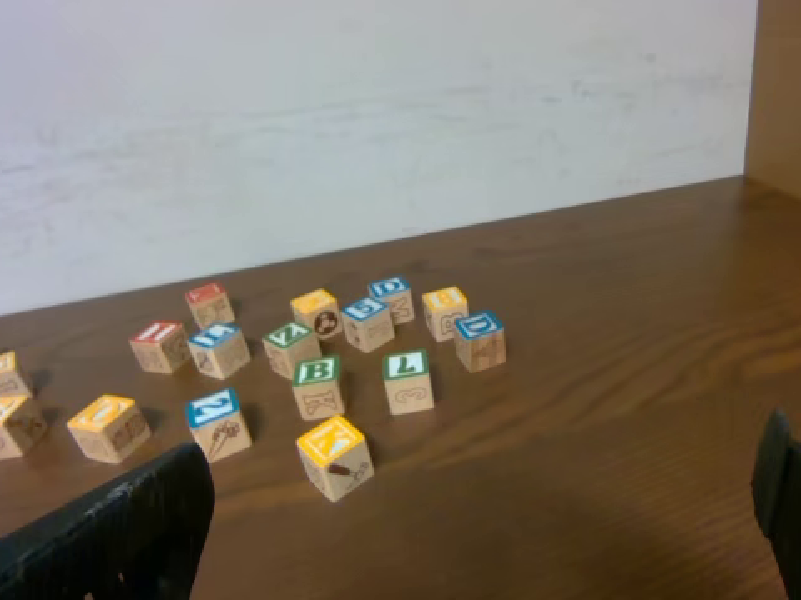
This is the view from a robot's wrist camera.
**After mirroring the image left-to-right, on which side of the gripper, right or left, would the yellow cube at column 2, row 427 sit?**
right

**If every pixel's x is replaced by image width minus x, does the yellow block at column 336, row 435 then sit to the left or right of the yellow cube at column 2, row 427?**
left

